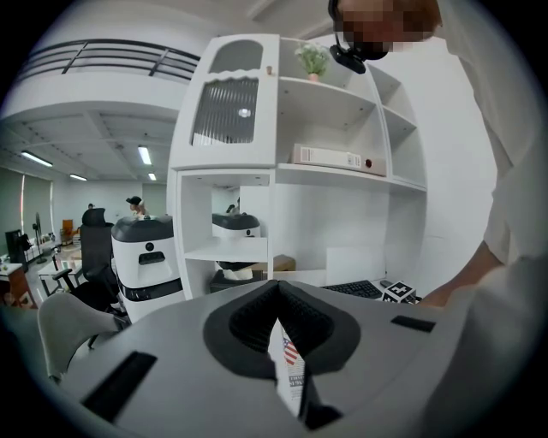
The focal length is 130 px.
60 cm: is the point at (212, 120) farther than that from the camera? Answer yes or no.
no
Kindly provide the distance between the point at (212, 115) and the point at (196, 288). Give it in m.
0.563 m
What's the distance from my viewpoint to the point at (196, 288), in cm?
38.2 cm
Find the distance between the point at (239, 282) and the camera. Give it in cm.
45.4 cm
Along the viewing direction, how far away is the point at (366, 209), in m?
0.752 m
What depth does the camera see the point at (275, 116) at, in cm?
29.7 cm
